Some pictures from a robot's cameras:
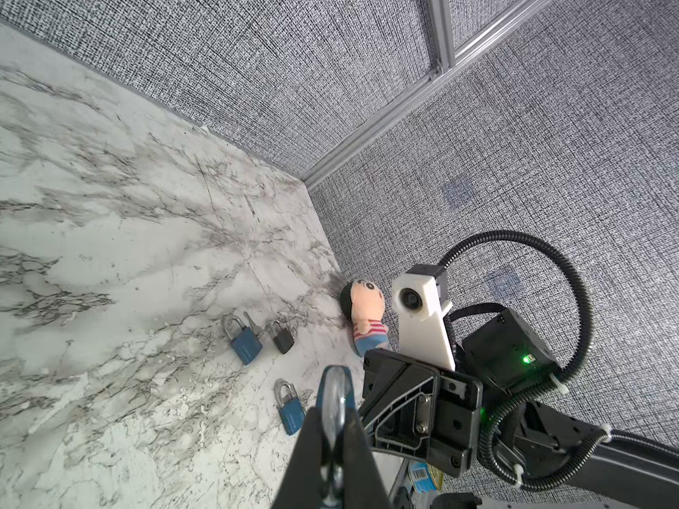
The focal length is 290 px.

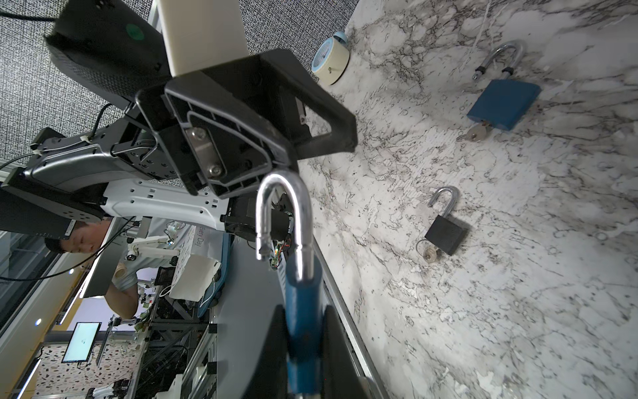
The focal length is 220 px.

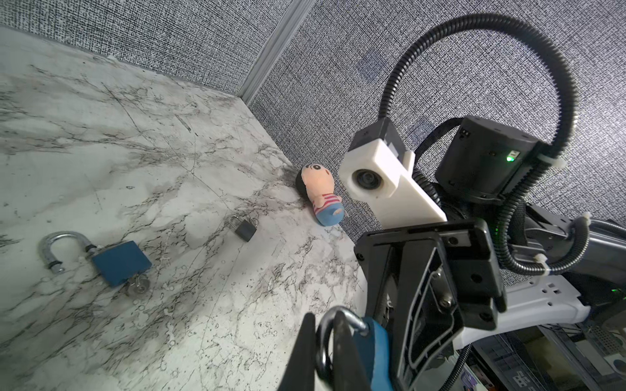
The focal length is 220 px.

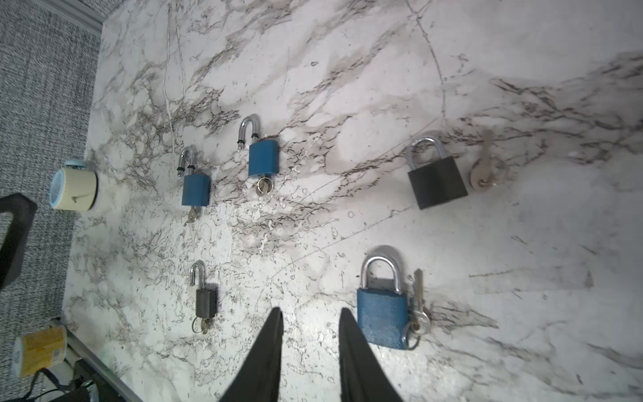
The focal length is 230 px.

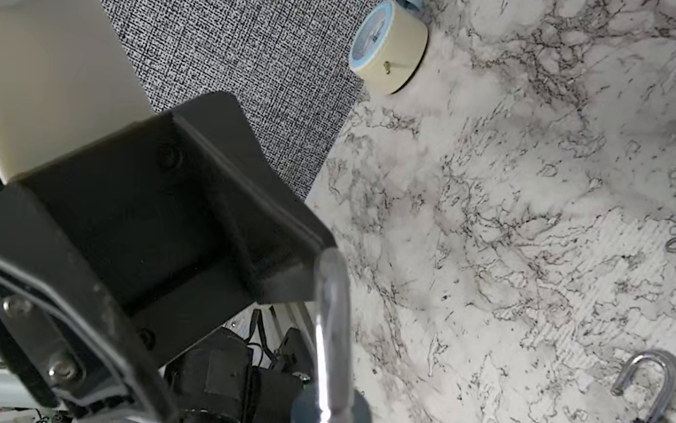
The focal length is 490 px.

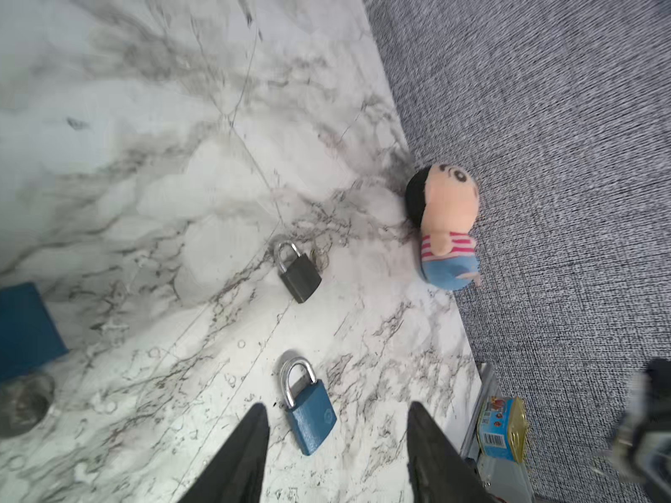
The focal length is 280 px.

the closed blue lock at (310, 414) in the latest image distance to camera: 210 millimetres
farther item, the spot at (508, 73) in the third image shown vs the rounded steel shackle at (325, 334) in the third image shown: the spot at (508, 73) in the third image shown
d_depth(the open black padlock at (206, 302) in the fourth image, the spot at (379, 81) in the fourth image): 66 millimetres
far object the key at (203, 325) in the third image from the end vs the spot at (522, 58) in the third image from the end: the key at (203, 325) in the third image from the end
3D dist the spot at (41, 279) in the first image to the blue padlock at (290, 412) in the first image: 302 millimetres
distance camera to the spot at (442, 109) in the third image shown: 589 millimetres
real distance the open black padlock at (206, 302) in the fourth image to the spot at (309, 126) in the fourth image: 225 millimetres
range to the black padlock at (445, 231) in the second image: 229 millimetres
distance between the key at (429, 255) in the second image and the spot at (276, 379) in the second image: 230 millimetres
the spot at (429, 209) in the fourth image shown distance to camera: 171 millimetres
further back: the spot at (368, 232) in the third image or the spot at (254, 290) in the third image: the spot at (254, 290) in the third image
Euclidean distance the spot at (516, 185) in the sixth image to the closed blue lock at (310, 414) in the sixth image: 468 millimetres
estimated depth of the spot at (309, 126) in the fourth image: 233 millimetres
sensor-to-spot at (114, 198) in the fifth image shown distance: 149 millimetres
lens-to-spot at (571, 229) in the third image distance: 255 millimetres
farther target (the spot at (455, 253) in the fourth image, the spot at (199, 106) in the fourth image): the spot at (199, 106) in the fourth image
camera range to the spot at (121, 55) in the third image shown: 456 millimetres
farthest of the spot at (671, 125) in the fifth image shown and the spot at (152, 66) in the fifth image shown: the spot at (152, 66) in the fifth image shown
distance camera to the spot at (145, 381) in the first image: 265 millimetres
